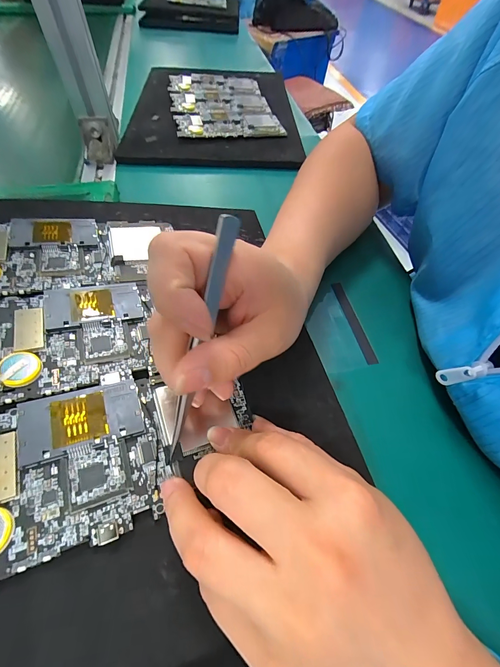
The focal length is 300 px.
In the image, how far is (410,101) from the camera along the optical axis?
24.2 centimetres

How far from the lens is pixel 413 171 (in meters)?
0.260

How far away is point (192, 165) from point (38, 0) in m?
0.202

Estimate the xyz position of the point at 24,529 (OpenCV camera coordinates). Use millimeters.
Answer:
(-98, 85, 132)

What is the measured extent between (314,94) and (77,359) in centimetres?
131.2

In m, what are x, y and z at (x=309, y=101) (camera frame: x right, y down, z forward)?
(0.206, -0.797, 1.047)

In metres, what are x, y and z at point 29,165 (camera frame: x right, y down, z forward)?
(-0.745, -0.569, 1.029)

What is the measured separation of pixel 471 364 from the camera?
18.7 centimetres

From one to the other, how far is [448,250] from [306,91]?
3.901 ft

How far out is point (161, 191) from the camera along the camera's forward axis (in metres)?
0.411

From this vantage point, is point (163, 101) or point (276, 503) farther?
point (163, 101)

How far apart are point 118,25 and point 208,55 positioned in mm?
212

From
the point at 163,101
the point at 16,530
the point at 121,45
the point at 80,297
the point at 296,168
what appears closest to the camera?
the point at 16,530

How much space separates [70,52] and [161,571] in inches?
19.24

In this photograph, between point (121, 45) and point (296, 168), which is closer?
point (296, 168)

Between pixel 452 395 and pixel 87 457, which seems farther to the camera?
pixel 452 395

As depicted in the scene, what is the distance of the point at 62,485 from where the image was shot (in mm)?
144

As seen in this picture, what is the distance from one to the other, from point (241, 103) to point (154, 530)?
56.2 cm

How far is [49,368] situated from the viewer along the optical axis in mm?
173

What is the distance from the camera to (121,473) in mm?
153

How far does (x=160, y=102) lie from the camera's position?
471mm

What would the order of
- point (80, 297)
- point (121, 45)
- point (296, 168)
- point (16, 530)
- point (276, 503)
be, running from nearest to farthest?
point (276, 503) < point (16, 530) < point (80, 297) < point (296, 168) < point (121, 45)

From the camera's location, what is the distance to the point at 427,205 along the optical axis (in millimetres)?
242
